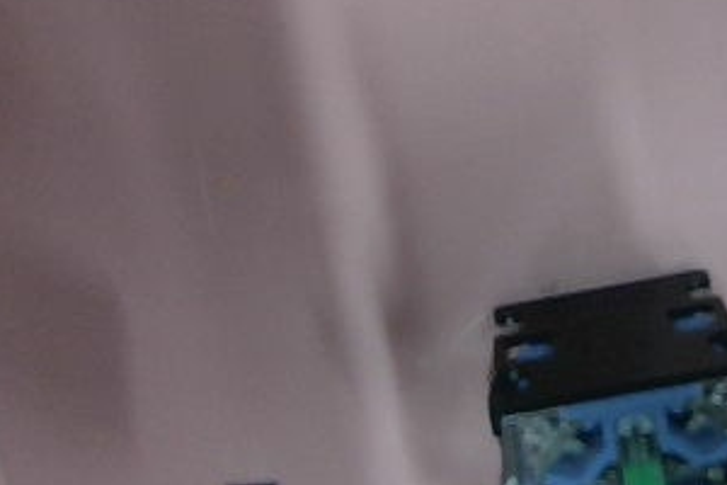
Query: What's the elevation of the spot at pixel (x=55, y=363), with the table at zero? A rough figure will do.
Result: The spot at pixel (x=55, y=363) is 0 centimeters above the table.
